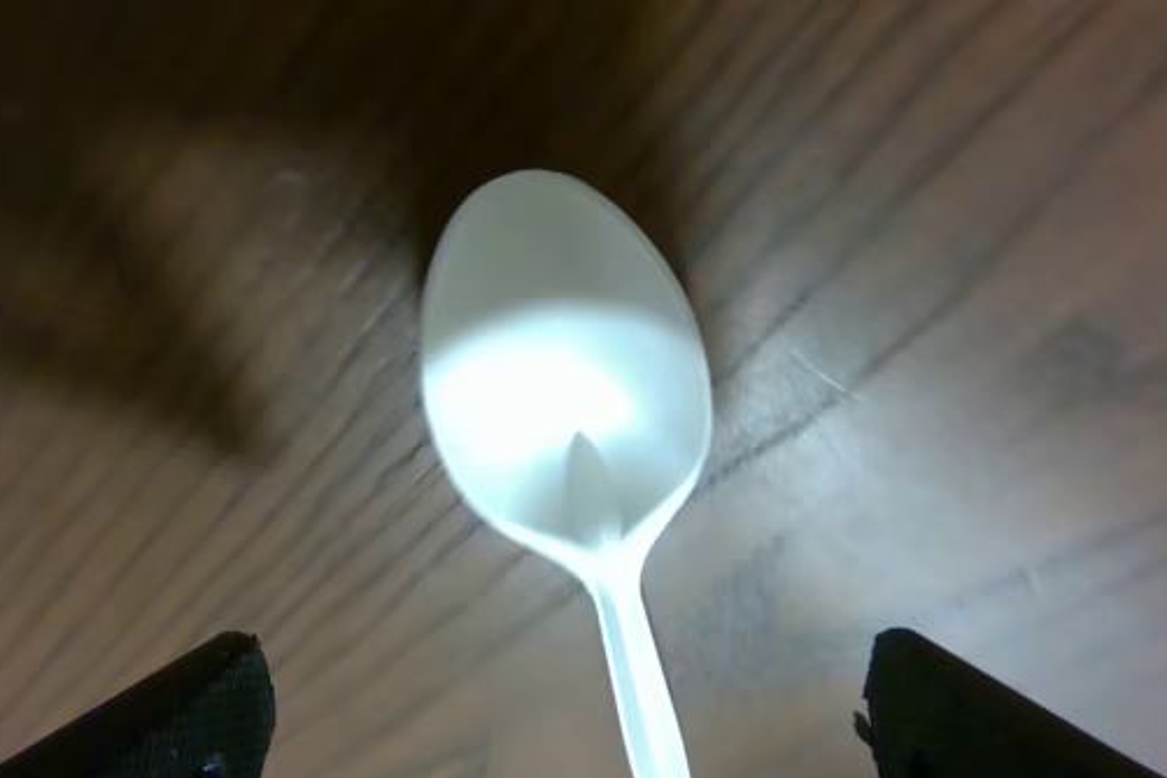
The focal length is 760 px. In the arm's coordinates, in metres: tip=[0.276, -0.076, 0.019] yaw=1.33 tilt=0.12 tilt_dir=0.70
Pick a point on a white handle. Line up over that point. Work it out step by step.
White handle: at (641, 690)
Going straight down, the gripper lands at: (538, 564)
Error right in the picture ≈ 0.019 m
Error up in the picture ≈ -0.036 m
Picture right, in the arm's axes = (cos(yaw), sin(yaw)) = (cos(1.33), sin(1.33)) = (0.238, 0.971)
Picture up, in the arm's axes = (-sin(yaw), cos(yaw)) = (-0.971, 0.238)
Move = error right × picture right + error up × picture up = 0.019 × (0.238, 0.971) + (-0.036) × (-0.971, 0.238) = (0.039, 0.010) m
Target = tip + move = (0.276, -0.076) + (0.039, 0.010) = (0.315, -0.066) m
Distance to move = √(0.039² + 0.010²) = 0.040 m
Lined up before moving (within 0.02 m)? 0.040 ≥ 0.02, so no
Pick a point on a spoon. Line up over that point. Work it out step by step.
Spoon: at (564, 357)
Going straight down, the gripper lands at: (538, 564)
Error right in the picture ≈ 0.004 m
Error up in the picture ≈ 0.036 m
Picture right, in the arm's axes = (cos(yaw), sin(yaw)) = (cos(1.33), sin(1.33)) = (0.238, 0.971)
Picture up, in the arm's axes = (-sin(yaw), cos(yaw)) = (-0.971, 0.238)
Move = error right × picture right + error up × picture up = 0.004 × (0.238, 0.971) + 0.036 × (-0.971, 0.238) = (-0.034, 0.012) m
Target = tip + move = (0.276, -0.076) + (-0.034, 0.012) = (0.242, -0.064) m
Distance to move = √((-0.034)² + 0.012²) = 0.036 m
Lined up before moving (within 0.02 m)? 0.036 ≥ 0.02, so no
